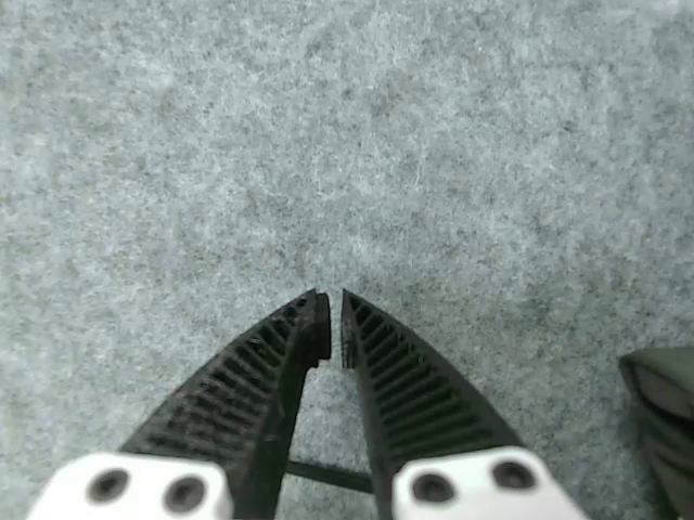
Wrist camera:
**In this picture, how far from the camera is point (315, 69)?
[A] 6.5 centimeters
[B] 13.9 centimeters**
[B]

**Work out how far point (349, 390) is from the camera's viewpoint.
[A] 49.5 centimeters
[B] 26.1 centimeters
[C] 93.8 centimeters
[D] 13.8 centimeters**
[D]

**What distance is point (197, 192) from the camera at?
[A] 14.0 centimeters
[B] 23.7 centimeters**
[A]

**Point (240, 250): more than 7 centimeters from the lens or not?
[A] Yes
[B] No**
[A]

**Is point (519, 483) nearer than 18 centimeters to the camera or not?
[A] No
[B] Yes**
[B]

